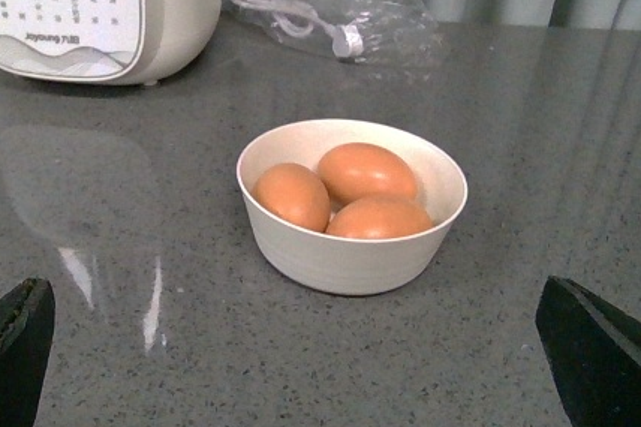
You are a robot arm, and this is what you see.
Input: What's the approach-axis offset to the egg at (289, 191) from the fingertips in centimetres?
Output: 18.4
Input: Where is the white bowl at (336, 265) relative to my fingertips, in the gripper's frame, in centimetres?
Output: 3.8 to the right, 11.4 down and 14.4 forward
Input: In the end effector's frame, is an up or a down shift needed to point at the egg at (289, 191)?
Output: down
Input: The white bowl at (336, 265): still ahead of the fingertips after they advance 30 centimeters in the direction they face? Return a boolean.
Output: false
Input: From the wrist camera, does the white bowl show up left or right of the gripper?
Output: right
